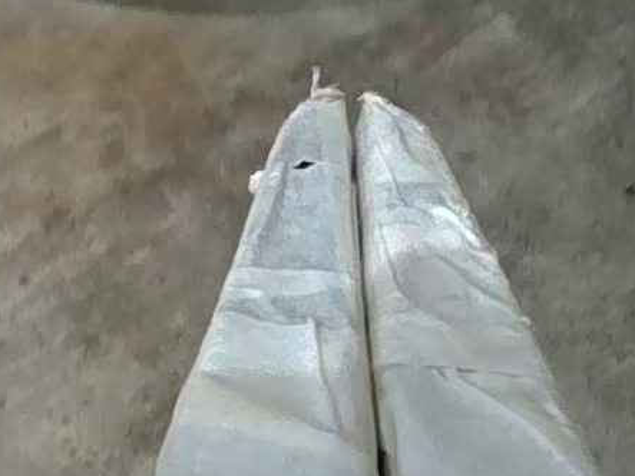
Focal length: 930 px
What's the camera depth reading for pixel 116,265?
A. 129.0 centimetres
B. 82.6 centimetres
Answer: B. 82.6 centimetres
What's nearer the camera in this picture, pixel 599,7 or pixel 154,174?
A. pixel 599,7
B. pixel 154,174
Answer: B. pixel 154,174
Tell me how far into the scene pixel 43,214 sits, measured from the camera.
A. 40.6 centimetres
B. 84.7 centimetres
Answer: B. 84.7 centimetres
